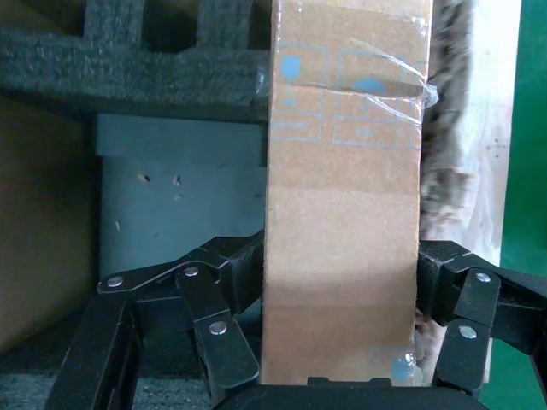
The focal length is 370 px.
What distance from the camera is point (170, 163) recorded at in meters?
0.42

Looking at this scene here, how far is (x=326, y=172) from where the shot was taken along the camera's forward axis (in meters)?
0.12

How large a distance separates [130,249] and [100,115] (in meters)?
0.15

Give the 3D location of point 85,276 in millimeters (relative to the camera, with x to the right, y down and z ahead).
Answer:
(-214, 82, 448)

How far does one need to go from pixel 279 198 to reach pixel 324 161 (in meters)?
0.02

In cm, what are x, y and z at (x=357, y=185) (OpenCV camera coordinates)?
(2.8, -0.6, 12.1)

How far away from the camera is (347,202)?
12.1cm

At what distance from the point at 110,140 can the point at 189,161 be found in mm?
85

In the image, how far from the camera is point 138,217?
433mm

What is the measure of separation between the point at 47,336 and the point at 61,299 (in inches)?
1.54

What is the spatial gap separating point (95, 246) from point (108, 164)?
9.8 cm

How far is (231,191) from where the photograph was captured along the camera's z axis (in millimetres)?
423

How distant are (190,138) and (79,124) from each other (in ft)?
0.37

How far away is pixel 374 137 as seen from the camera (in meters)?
0.12

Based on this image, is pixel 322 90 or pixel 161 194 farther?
pixel 161 194

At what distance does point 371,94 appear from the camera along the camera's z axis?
0.12 meters

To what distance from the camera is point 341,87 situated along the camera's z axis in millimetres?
120

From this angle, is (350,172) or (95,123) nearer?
(350,172)

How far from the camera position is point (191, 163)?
0.42 meters

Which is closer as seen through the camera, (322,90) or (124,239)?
(322,90)

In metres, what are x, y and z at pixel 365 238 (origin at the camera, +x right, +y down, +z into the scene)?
(0.031, 0.011, 0.122)
